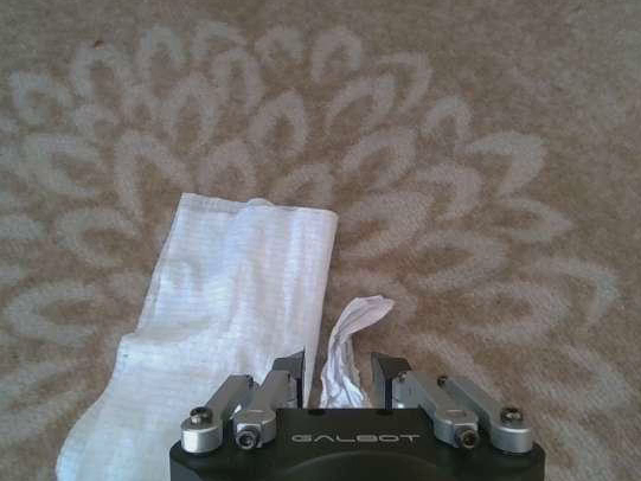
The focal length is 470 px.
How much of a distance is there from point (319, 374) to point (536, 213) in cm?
16.7

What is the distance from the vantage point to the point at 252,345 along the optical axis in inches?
9.28

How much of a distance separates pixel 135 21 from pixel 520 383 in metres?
0.351

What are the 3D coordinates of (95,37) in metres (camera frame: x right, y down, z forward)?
(-0.161, -0.145, 0.335)

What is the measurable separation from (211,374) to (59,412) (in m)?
0.079

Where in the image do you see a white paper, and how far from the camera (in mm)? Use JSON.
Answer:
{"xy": [222, 318], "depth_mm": 243}

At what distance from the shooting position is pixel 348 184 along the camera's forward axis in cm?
29.2

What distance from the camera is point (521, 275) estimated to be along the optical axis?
0.888 feet

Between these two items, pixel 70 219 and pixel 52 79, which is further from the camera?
pixel 52 79

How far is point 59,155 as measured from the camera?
291 millimetres

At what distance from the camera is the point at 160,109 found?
309 mm

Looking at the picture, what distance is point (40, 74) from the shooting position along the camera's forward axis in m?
0.318

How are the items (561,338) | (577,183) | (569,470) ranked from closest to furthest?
(569,470) → (561,338) → (577,183)

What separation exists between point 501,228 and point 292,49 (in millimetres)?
192

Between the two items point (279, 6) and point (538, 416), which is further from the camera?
point (279, 6)

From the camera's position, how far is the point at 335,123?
1.024ft

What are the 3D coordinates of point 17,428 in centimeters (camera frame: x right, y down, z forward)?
(-15.1, 9.3, 22.3)

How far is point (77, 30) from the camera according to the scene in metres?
0.337
